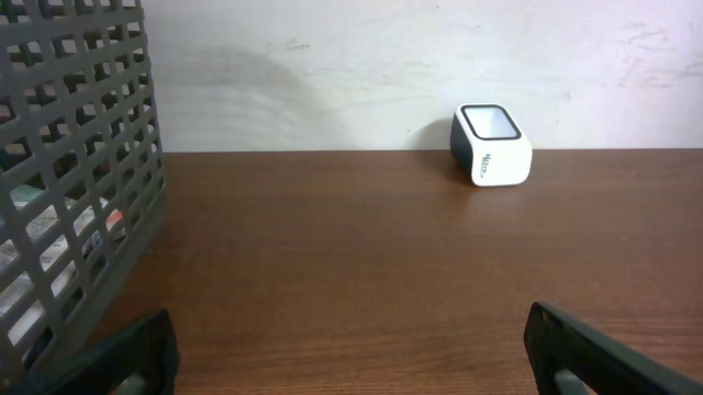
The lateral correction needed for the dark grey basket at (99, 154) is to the left.
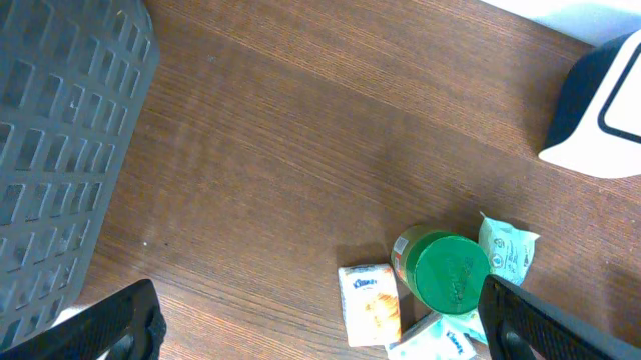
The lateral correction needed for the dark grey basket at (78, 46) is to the left.
